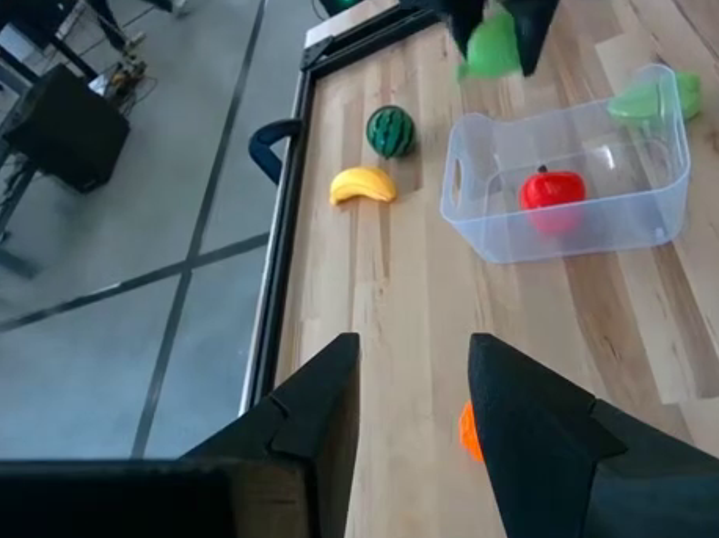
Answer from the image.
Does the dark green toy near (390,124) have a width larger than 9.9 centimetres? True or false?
False.
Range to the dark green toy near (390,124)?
60.9 centimetres.
